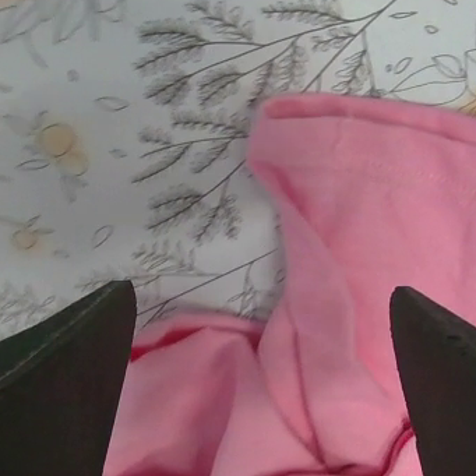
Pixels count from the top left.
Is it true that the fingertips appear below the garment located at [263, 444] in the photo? No.
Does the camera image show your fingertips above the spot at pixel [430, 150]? No.
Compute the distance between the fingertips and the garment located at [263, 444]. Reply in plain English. Estimated at 3.4in.
